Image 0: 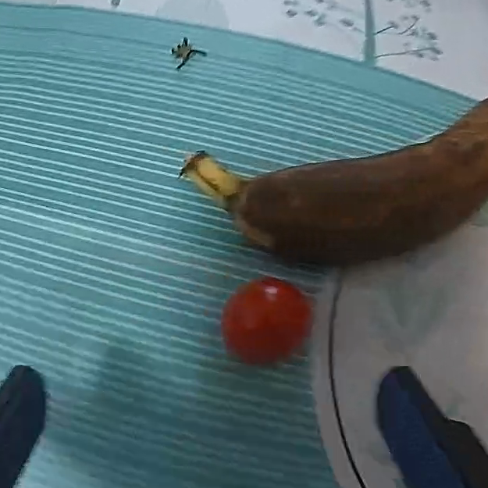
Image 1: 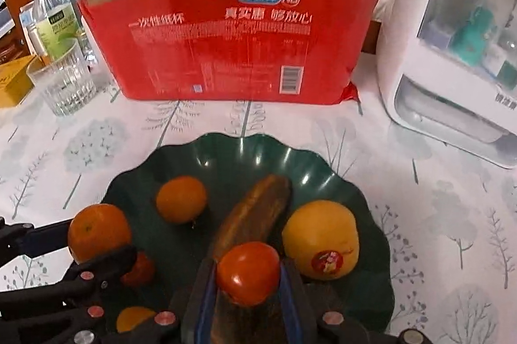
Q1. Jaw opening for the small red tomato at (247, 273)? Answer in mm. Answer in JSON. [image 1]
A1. {"result_mm": 27}

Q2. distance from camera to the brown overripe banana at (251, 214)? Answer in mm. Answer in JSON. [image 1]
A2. {"result_mm": 181}

